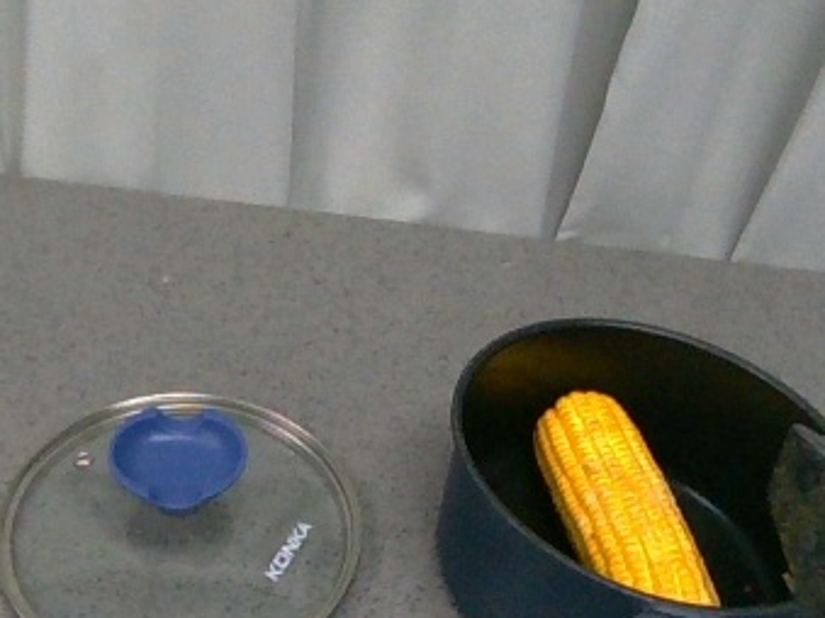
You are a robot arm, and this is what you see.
How much more must the gripper move forward for its fingers to be level with the corn in m? Round it. Tell me briefly. -> About 0.22 m.
Shift the hand to face the corn: how much over and up or down in m? Round it. Tell me briefly. -> Move 0.13 m to the right and 0.22 m down to align with the corn.
